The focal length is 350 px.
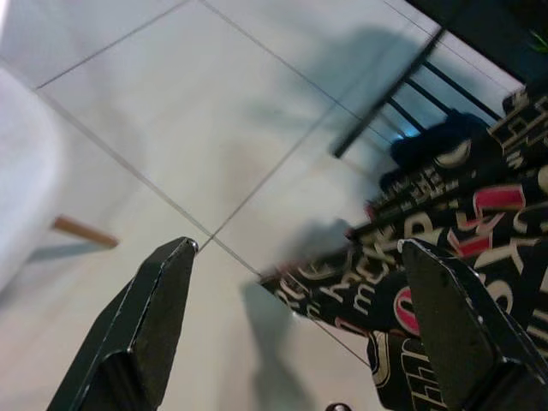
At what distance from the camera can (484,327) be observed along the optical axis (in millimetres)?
71

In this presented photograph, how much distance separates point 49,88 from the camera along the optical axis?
754 millimetres

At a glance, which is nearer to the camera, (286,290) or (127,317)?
(127,317)

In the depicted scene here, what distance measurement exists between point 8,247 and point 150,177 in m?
0.42

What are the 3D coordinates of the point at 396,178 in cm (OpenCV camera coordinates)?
(30.2, -6.1, 88.1)

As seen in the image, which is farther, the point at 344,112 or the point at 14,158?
the point at 344,112

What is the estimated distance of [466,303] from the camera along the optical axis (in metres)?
0.08

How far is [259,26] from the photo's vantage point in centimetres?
96.4

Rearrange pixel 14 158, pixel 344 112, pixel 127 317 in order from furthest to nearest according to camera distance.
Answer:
1. pixel 344 112
2. pixel 14 158
3. pixel 127 317

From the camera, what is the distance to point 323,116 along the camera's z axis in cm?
90.5

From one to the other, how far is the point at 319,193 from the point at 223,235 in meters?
0.25

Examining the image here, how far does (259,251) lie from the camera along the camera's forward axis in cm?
74.4

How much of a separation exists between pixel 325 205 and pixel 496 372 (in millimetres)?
766

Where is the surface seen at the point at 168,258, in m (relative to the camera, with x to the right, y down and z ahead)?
(-0.028, 0.014, 0.090)

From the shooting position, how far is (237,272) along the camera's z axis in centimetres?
71.3

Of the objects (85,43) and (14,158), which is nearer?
(14,158)

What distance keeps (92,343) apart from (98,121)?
805 mm

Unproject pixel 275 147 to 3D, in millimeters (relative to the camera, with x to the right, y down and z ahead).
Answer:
(-3, -131, 837)

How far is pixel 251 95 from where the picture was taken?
2.847 ft

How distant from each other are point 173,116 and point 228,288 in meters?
0.41

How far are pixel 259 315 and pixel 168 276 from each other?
0.64 m

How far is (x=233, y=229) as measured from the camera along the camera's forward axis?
74.7 cm

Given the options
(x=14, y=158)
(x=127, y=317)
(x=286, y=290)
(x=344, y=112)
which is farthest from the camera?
(x=344, y=112)
